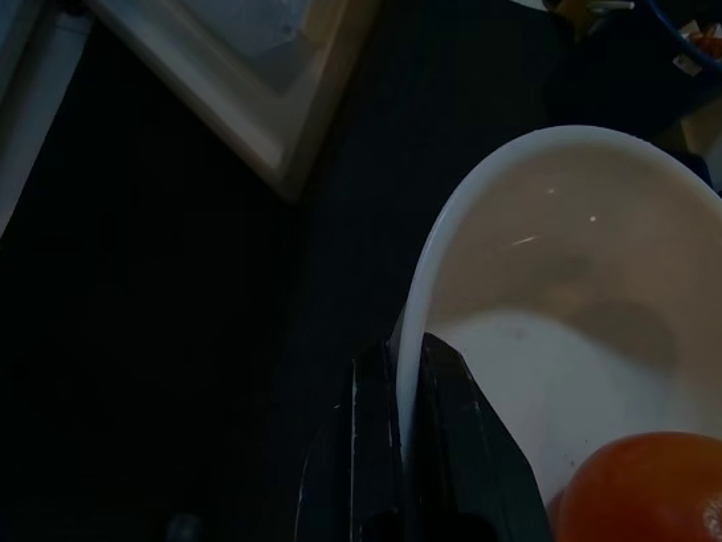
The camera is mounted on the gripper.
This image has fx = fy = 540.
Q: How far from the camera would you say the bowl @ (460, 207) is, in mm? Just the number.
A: 95
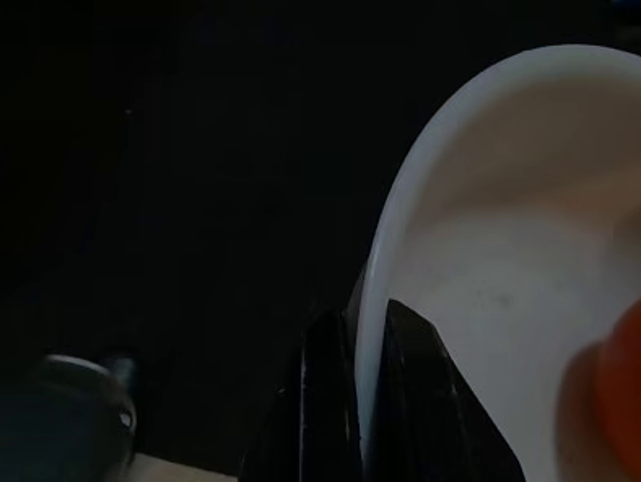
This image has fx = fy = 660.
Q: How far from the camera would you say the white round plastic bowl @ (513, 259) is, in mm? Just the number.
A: 145
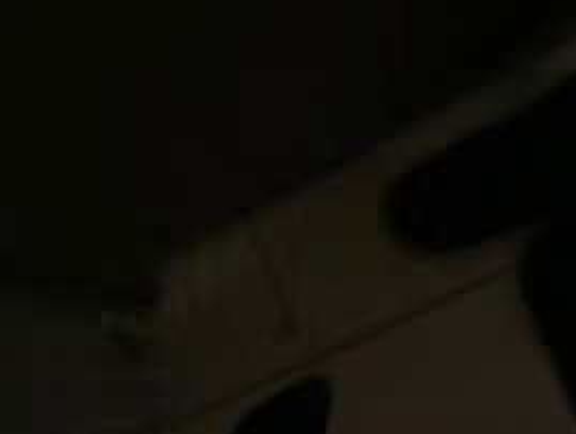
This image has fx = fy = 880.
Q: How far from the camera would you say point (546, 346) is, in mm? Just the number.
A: 617
